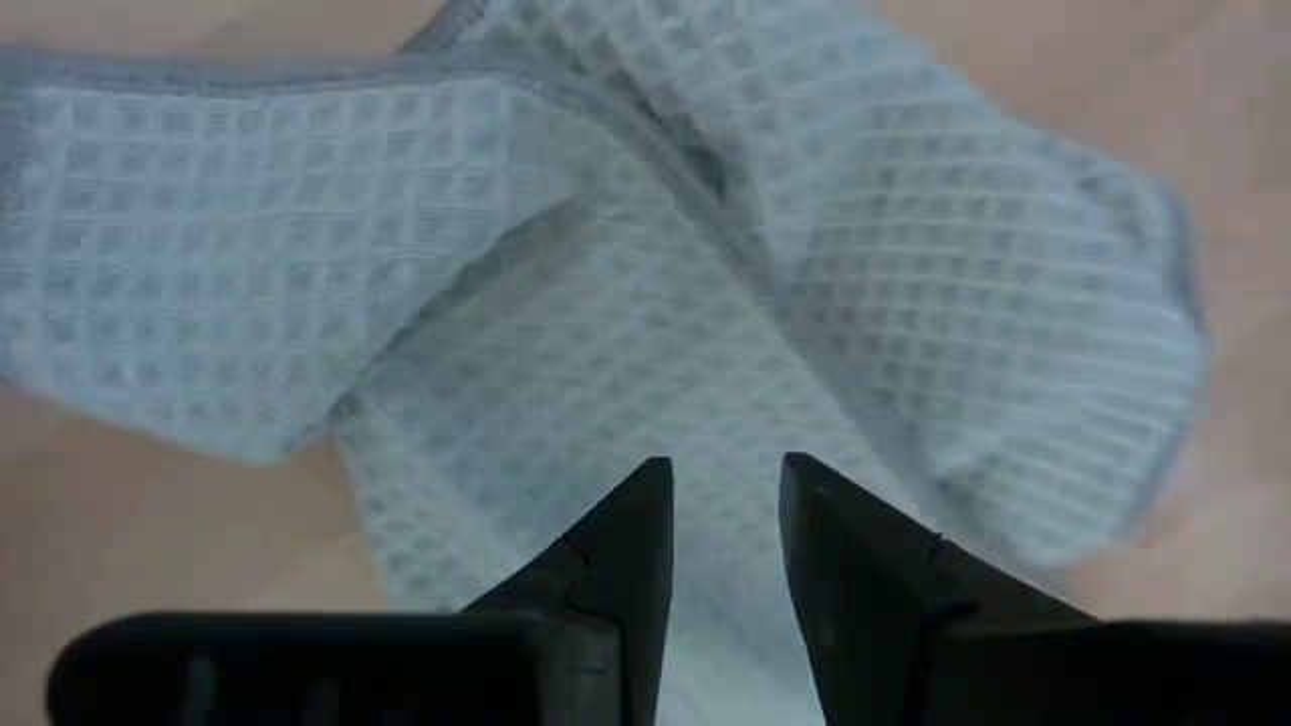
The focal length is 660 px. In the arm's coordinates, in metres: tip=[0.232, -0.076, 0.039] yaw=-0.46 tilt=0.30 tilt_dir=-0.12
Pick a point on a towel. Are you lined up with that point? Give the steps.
Towel: pixel (606, 303)
Going straight down, the gripper lands at: (656, 423)
Error right in the picture ≈ -0.011 m
Error up in the picture ≈ 0.026 m
Picture right, in the arm's axes = (cos(yaw), sin(yaw)) = (cos(-0.46), sin(-0.46)) = (0.896, -0.444)
Picture up, in the arm's axes = (-sin(yaw), cos(yaw)) = (0.444, 0.896)
Move = error right × picture right + error up × picture up = -0.011 × (0.896, -0.444) + 0.026 × (0.444, 0.896) = (0.002, 0.028) m
Target = tip + move = (0.232, -0.076) + (0.002, 0.028) = (0.234, -0.048) m
Length of the move = √(0.002² + 0.028²) = 0.028 m
Lined up (within 0.02 m)? 0.028 ≥ 0.02, so no
